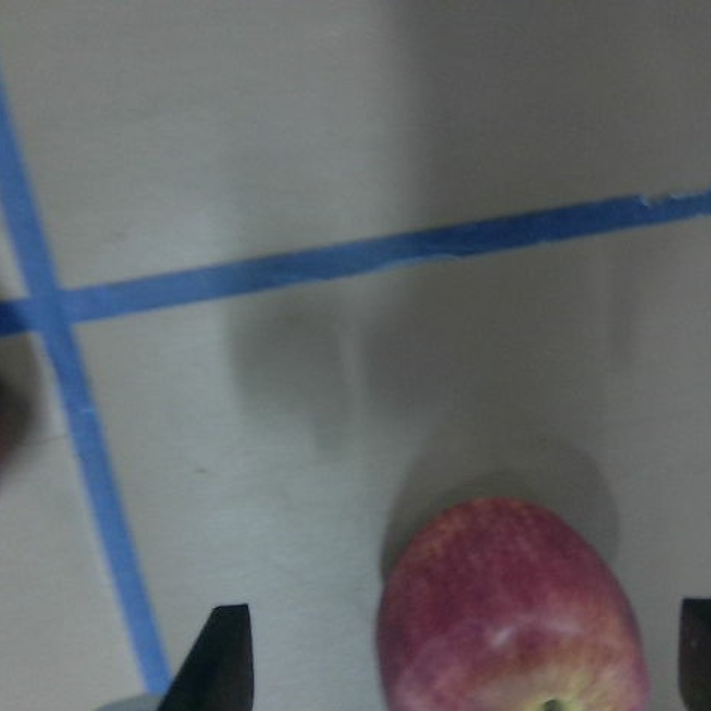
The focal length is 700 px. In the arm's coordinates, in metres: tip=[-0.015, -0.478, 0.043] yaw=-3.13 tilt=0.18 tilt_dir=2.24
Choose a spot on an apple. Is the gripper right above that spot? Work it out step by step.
Apple: at (509, 628)
Spot straight below the gripper: (439, 547)
Gap right in the picture: about 0.014 m
Gap up in the picture: about -0.009 m
Picture right, in the arm's axes = (cos(yaw), sin(yaw)) = (cos(-3.13), sin(-3.13)) = (-1.000, -0.012)
Picture up, in the arm's axes = (-sin(yaw), cos(yaw)) = (0.012, -1.000)
Move = gap right * picture right + gap up * picture up = 0.014 * (-1.000, -0.012) + (-0.009) * (0.012, -1.000) = (-0.014, 0.009) m
Target = tip + move = (-0.015, -0.478) + (-0.014, 0.009) = (-0.029, -0.469) m
Distance to move = sqrt((-0.014)^2 + 0.009^2) = 0.017 m
Lined up (within 0.02 m)? 0.017 < 0.02, so yes
